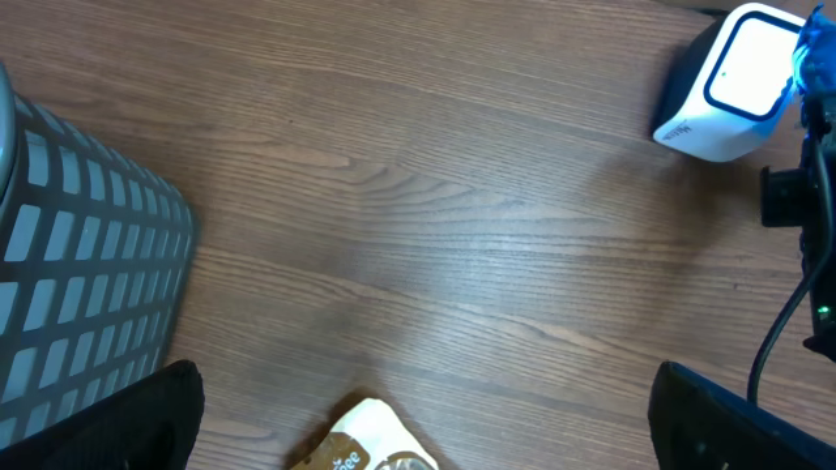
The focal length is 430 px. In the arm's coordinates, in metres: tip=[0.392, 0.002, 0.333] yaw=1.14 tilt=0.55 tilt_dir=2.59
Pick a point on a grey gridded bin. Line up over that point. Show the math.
Grey gridded bin: pixel (97, 221)
Going straight down, the gripper lands at: (394, 298)
Error right in the picture ≈ -0.175 m
Error up in the picture ≈ 0.054 m
Picture right, in the arm's axes = (cos(yaw), sin(yaw)) = (cos(1.14), sin(1.14)) = (0.418, 0.909)
Picture up, in the arm's axes = (-sin(yaw), cos(yaw)) = (-0.909, 0.418)
Move = error right × picture right + error up × picture up = -0.175 × (0.418, 0.909) + 0.054 × (-0.909, 0.418) = (-0.122, -0.137) m
New position = tip + move = (0.392, 0.002) + (-0.122, -0.137) = (0.270, -0.135) m
Length of the move = √((-0.122)² + (-0.137)²) = 0.183 m
Lined up already (within 0.02 m)? 0.183 ≥ 0.02, so no
